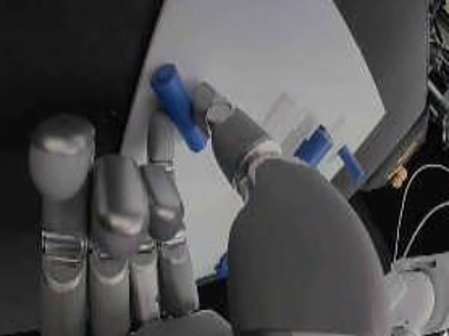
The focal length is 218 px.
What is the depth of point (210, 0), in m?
0.090
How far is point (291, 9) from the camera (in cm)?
10.6
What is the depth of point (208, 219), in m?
0.237
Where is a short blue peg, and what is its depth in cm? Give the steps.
Pixel: (178, 107)
Endpoints: (159, 68), (200, 150)
Apparent size = √((200 - 159)² + (150 - 68)²) = 92 px
Physical size ≈ 4.8 cm
Distance = focal length · physical size / apparent size = 218 · 4.8 / 92 = 11.4 cm
